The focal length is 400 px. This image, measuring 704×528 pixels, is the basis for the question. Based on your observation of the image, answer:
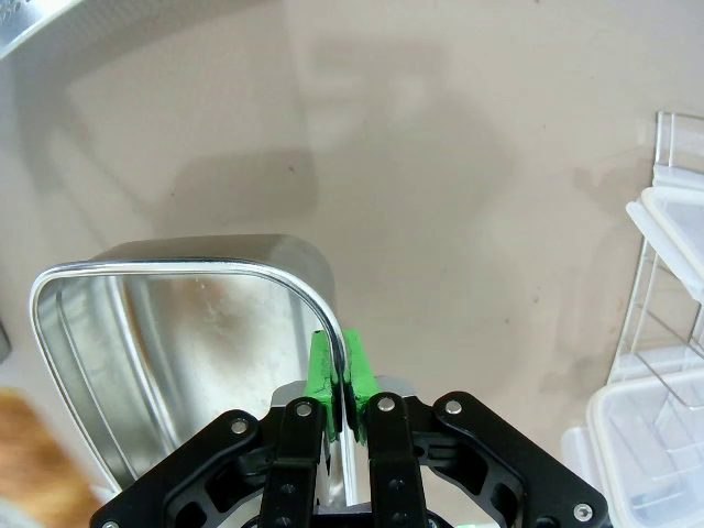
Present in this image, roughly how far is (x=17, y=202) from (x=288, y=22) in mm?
278

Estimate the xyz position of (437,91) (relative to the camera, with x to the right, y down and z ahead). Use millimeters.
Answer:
(48, -108, 220)

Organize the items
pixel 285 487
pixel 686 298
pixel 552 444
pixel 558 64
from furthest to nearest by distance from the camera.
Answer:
pixel 552 444 → pixel 686 298 → pixel 558 64 → pixel 285 487

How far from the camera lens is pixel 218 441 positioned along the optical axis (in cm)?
9.1

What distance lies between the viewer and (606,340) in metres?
0.272

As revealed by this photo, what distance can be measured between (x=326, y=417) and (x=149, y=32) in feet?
0.863

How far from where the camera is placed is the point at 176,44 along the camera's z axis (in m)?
0.213

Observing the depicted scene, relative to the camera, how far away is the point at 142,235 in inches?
10.23

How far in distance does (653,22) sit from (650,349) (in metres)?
0.264

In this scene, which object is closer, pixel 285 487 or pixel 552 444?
pixel 285 487

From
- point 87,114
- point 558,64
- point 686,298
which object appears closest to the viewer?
point 558,64

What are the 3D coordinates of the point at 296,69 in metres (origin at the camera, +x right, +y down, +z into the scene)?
(-0.037, -0.122, 0.219)

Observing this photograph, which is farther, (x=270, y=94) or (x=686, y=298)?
(x=686, y=298)

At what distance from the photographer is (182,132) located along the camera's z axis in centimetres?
23.4

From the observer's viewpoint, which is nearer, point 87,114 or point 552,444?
point 87,114

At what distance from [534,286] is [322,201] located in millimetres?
155

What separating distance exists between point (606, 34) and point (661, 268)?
0.181 meters

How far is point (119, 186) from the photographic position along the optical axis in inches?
9.76

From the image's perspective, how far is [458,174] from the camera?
23.7 centimetres

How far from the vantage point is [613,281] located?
0.255 metres

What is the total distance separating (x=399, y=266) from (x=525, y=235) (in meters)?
0.086

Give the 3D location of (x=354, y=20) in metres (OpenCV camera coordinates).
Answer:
(-0.001, -0.151, 0.207)

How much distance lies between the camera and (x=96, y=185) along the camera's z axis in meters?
0.248
